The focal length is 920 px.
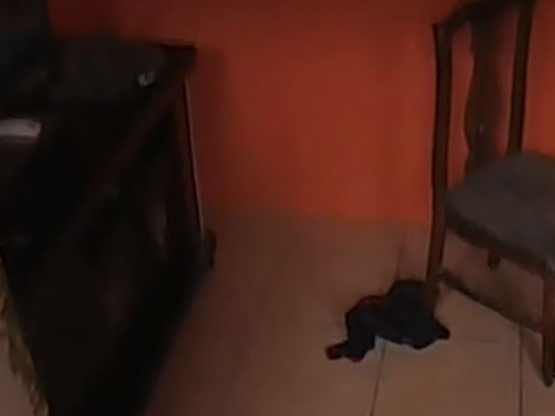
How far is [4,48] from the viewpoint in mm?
2138

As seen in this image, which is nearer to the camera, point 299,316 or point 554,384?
point 554,384

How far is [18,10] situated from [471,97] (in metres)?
1.116

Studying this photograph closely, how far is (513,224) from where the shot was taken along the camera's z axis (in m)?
2.337

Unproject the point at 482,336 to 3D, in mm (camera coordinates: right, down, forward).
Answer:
(580, 364, 2538)

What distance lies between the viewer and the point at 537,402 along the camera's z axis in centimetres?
234.0

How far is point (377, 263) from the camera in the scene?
2.940m

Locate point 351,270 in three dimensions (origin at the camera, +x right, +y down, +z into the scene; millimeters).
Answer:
(238, 197, 2887)

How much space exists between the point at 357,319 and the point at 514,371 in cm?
46.9

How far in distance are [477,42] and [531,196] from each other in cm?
42.6

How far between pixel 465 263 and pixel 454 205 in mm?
364

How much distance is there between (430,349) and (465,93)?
709 millimetres

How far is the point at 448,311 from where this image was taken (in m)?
2.619

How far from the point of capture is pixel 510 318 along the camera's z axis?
2.591m

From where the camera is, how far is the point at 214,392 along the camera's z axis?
2343 mm

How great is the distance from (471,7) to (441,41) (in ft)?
0.371

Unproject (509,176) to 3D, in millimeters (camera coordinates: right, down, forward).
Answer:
(622, -86, 2410)

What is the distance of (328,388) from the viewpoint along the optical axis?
2402mm

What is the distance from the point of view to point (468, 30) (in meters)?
2.347
